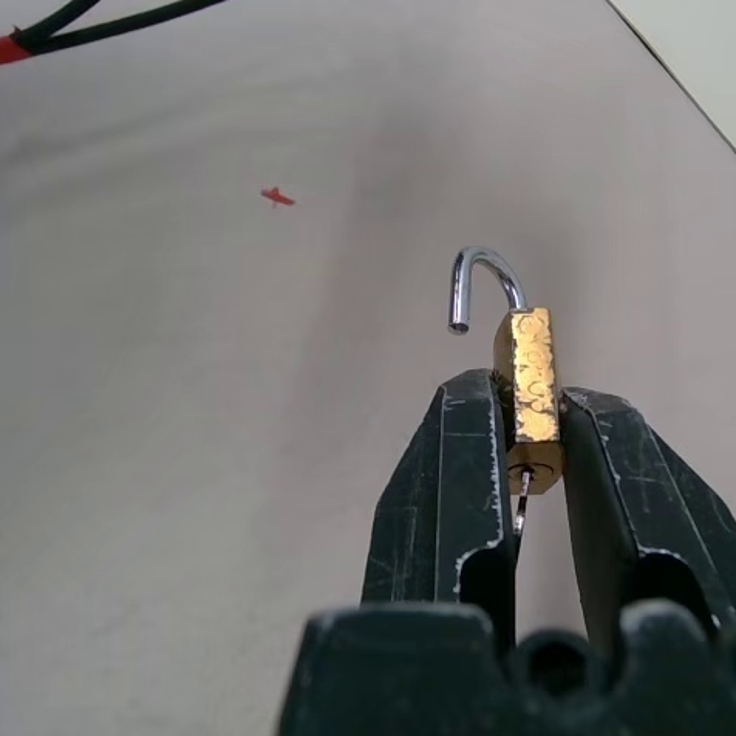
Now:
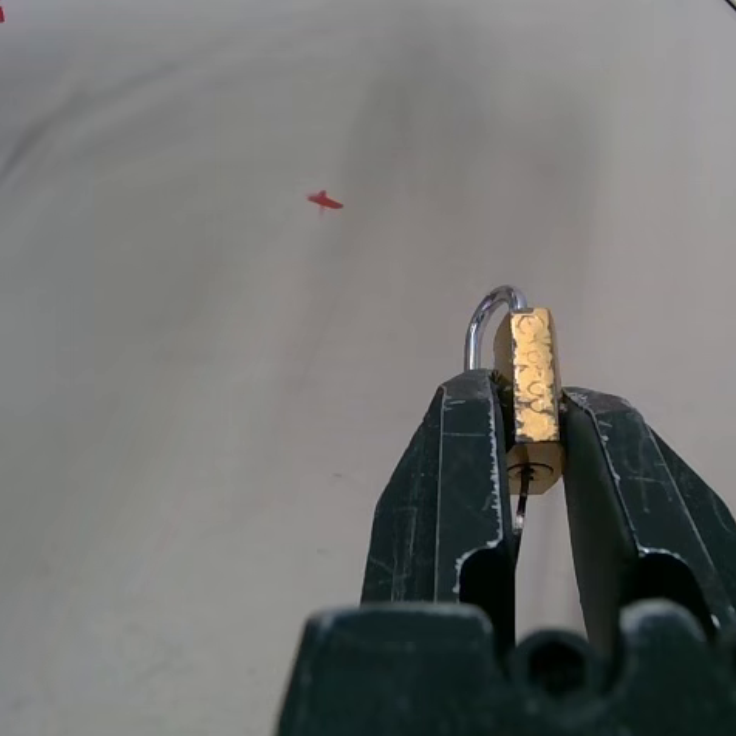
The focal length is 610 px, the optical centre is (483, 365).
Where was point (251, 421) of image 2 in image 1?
[276, 453]
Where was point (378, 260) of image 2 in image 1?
[382, 293]
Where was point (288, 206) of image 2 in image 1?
[286, 238]
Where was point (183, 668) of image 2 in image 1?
[237, 701]
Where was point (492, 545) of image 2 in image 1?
on the gripper
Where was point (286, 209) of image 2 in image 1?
[285, 241]
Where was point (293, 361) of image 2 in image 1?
[310, 393]
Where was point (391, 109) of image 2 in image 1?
[378, 143]
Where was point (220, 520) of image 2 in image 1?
[256, 553]
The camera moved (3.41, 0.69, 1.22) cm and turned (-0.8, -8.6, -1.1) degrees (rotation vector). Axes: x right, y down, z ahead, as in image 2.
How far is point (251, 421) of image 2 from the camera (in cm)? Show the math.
Same point in image 1: (276, 453)
Lens distortion: small
Without the rotation = (276, 453) rotated by (0.8, 8.6, 1.1) degrees = (373, 438)
Parallax in x = 373 - 251 = 122 px
Pixels from centre = 373 - 483 = -110 px
Depth = (focal length * move right - pixels from centre * move ahead) / parallax = (610 * 3.41 - (-110) * 1.22) / 122 = (2080.1 - (-134.2)) / 122 = 2214.3 / 122 = 18.2 cm
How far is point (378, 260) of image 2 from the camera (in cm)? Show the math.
Same point in image 1: (382, 293)
Lens distortion: small
Without the rotation = (382, 293) rotated by (0.8, 8.6, 1.1) degrees = (476, 284)
Parallax in x = 476 - 378 = 98 px
Pixels from centre = 476 - 483 = -7 px
Depth = (focal length * move right - pixels from centre * move ahead) / parallax = (610 * 3.41 - (-7) * 1.22) / 98 = (2080.1 - (-8.54)) / 98 = 2088.64 / 98 = 21.3 cm
